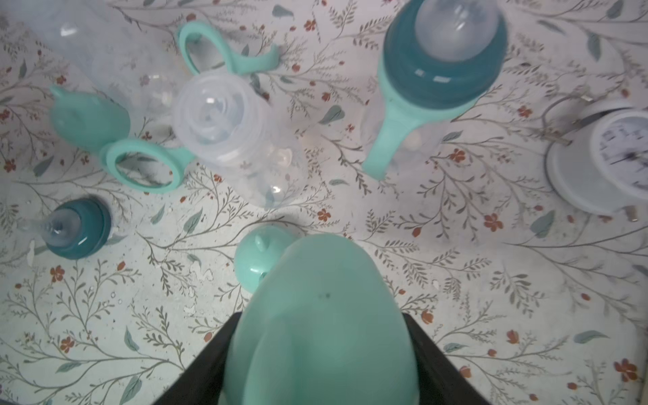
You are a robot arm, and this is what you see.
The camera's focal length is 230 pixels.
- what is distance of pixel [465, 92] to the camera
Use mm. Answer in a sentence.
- Relative to the camera, pixel [465, 92] sits at a depth of 123 mm.
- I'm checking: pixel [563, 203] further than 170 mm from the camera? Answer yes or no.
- Yes
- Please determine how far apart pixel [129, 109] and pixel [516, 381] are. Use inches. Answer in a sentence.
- Taking depth into account, pixel [129, 109] and pixel [516, 381] are 20.5 in apart.
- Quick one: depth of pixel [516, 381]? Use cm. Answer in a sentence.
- Pixel [516, 381] sits 21.9 cm from the camera.
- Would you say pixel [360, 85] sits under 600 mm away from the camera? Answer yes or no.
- Yes
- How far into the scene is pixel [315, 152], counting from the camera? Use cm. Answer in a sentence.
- Pixel [315, 152] appears at a camera distance of 27.3 cm.
